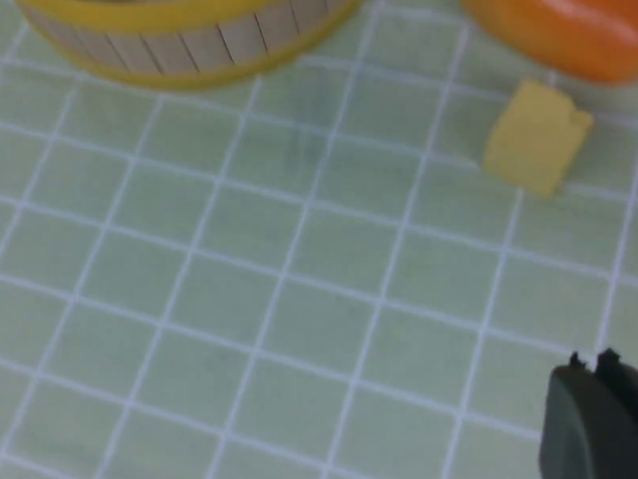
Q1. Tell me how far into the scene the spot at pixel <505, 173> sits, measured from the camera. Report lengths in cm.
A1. 34.3 cm, roughly.

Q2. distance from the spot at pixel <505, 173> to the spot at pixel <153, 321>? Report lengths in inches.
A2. Estimated: 7.2 in.

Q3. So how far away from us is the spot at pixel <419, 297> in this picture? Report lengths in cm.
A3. Somewhere near 33.9 cm.

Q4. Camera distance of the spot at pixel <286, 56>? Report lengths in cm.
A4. 38.6 cm.

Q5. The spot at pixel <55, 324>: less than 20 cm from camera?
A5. no

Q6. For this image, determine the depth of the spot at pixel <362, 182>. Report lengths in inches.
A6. I'd say 14.3 in.

